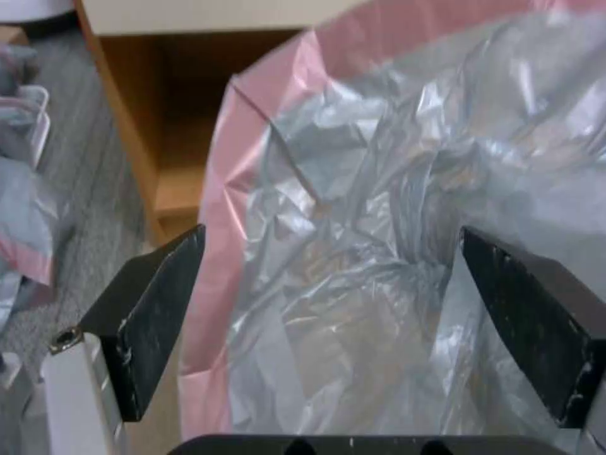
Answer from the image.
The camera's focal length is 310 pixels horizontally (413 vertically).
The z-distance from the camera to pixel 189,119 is 60 centimeters.
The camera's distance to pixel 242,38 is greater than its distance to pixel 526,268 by 56 centimeters.
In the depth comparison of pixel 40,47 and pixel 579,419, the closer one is pixel 579,419.
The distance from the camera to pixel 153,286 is 9 centimeters.
